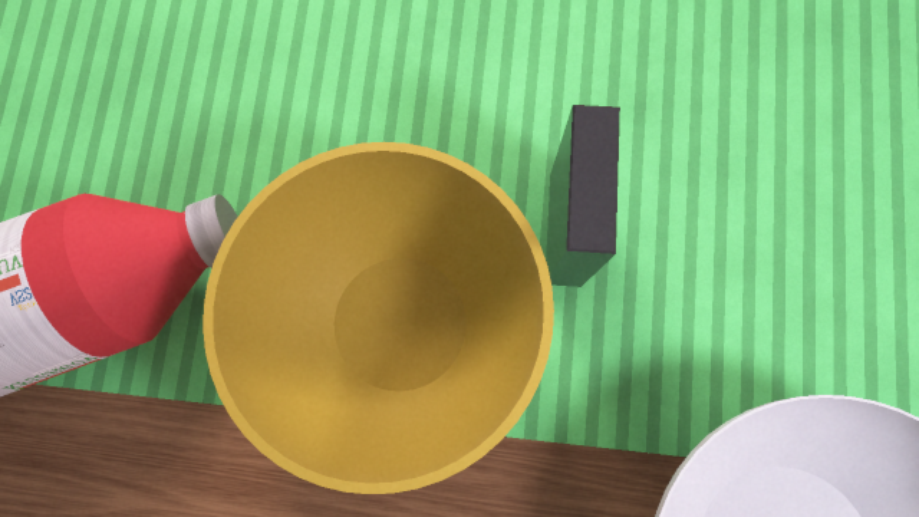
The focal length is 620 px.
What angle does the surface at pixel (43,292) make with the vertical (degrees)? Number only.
71
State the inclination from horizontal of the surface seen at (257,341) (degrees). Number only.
67
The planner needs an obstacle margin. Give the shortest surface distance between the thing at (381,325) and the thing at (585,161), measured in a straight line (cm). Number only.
0.6
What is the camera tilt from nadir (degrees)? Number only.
11
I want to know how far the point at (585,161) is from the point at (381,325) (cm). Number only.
12.6
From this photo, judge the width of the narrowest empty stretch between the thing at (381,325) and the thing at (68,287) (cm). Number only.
0.9
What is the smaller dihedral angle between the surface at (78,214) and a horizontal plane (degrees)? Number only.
44
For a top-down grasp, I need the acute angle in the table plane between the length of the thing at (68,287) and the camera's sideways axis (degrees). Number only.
20
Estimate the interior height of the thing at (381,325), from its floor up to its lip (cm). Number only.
6.3
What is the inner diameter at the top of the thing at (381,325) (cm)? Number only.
12.2
